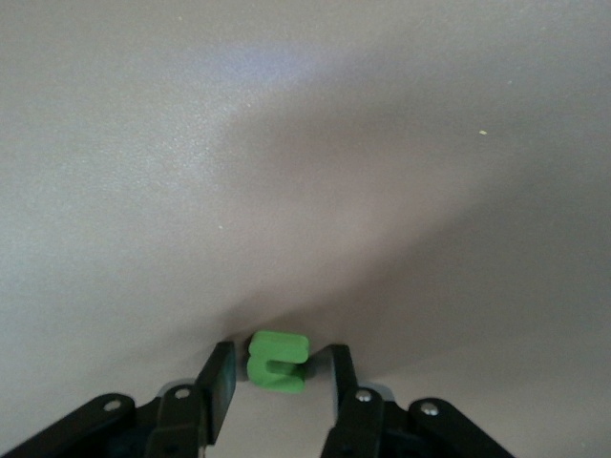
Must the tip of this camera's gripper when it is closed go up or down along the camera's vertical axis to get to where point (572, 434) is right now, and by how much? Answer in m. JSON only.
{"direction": "down", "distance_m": 0.030}

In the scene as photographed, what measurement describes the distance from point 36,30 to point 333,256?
0.134m

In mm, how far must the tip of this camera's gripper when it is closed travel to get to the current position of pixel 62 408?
105

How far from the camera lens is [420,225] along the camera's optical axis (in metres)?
0.141

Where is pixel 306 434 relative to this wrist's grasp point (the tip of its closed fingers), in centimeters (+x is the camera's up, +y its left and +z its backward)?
(-3.3, -1.0, -0.3)

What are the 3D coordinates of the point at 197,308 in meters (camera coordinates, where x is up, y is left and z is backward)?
(-0.032, 0.046, -0.153)

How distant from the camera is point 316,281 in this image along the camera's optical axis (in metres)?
0.148

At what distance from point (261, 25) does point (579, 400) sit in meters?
0.198

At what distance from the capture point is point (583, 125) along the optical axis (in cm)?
13.0

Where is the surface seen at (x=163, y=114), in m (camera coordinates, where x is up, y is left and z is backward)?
(0.042, 0.053, -0.134)

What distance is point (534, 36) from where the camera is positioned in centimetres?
12.4

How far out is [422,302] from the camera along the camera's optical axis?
149mm

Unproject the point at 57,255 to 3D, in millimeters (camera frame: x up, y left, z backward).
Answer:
(-10, 102, -149)

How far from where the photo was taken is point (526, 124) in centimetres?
13.1

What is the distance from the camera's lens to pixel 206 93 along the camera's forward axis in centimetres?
13.2

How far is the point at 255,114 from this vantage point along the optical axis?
133 mm

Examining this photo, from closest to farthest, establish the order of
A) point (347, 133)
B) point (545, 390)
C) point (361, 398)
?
point (361, 398)
point (347, 133)
point (545, 390)

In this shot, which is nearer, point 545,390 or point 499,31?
point 499,31

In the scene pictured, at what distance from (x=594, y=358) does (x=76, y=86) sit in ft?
0.754

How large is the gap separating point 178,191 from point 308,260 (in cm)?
5.7

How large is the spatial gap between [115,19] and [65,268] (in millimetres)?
98

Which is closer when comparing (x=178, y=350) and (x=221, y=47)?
(x=221, y=47)

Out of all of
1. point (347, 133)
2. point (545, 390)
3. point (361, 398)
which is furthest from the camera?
point (545, 390)

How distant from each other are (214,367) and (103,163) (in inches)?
3.45

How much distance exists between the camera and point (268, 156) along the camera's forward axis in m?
0.136

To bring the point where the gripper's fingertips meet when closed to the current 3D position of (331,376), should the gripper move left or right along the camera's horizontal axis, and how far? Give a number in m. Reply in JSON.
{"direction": "right", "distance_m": 0.021}

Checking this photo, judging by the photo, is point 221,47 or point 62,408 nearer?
point 221,47
